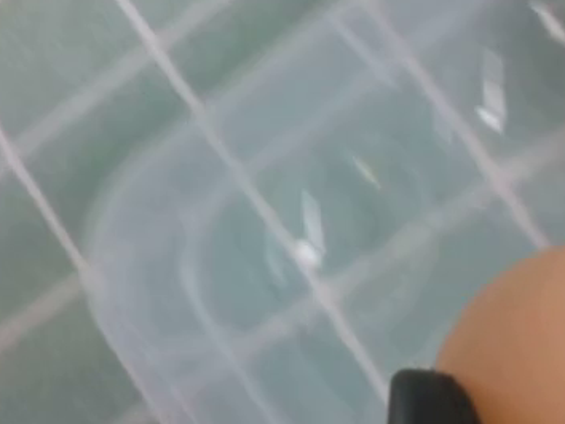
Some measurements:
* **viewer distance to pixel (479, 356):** 12 centimeters.
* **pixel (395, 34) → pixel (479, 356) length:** 13 centimeters.
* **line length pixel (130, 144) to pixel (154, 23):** 3 centimeters.
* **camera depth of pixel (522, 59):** 22 centimeters.
